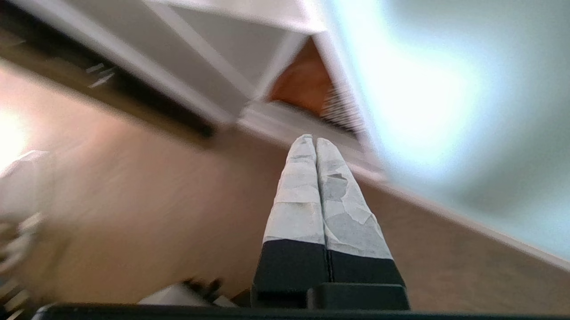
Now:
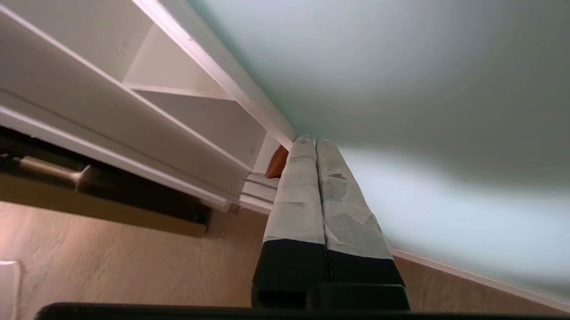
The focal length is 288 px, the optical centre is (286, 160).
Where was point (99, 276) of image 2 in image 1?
[117, 170]
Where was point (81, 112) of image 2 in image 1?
[116, 8]
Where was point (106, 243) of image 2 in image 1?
[123, 143]
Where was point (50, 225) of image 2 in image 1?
[73, 123]
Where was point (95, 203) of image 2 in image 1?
[121, 96]
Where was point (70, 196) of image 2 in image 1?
[102, 85]
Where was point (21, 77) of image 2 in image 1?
out of view
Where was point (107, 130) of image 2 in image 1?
[136, 28]
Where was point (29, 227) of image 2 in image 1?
[55, 123]
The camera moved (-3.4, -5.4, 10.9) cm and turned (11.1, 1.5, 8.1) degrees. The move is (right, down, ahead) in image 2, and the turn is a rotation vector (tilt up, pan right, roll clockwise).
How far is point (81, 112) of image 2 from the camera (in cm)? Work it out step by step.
Same point in image 1: (116, 8)
Lens distortion: small
Without the rotation = (116, 8) rotated by (-11.1, -1.5, -8.1) degrees = (103, 95)
Parallax in x = 103 - 81 = 22 px
Pixels from centre = 103 - 286 = -183 px
Depth = (focal length * move right - pixels from centre * move ahead) / parallax = (288 * (-3.4) - (-183) * 10.9) / 22 = (-979.2 - (-1994.7)) / 22 = 1015.5 / 22 = 46.2 cm
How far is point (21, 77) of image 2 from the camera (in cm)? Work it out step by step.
Same point in image 1: out of view, so can't triangulate
Depth: about 38.7 cm
